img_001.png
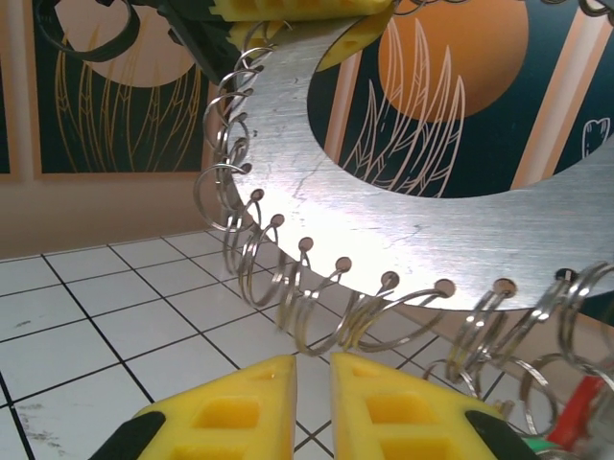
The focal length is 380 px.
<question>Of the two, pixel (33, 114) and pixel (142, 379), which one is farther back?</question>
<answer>pixel (33, 114)</answer>
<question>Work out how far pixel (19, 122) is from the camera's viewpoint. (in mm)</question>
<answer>~593 millimeters</answer>
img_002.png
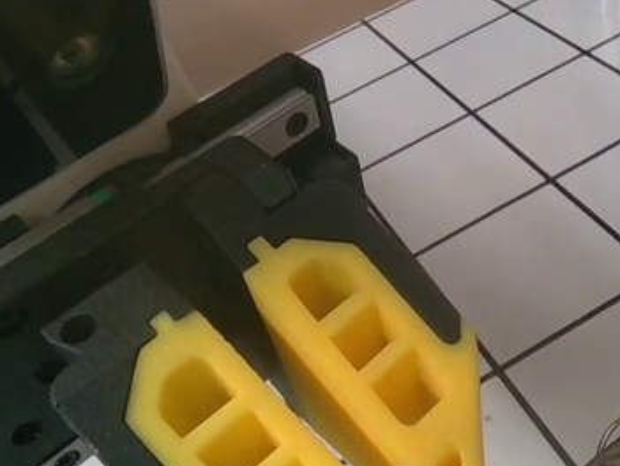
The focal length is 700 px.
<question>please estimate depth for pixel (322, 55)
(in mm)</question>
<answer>~633 millimeters</answer>
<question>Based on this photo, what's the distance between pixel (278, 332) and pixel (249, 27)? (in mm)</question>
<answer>~623 millimeters</answer>
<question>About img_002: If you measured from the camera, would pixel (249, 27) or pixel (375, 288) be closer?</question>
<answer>pixel (375, 288)</answer>
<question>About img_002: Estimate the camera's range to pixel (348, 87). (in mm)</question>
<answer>~578 millimeters</answer>
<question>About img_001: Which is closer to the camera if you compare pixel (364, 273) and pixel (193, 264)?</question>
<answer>pixel (364, 273)</answer>
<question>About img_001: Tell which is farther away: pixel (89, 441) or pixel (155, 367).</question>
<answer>pixel (155, 367)</answer>
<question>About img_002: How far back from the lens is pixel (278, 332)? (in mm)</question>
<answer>~123 millimeters</answer>
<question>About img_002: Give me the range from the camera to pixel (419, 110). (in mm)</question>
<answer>~521 millimeters</answer>
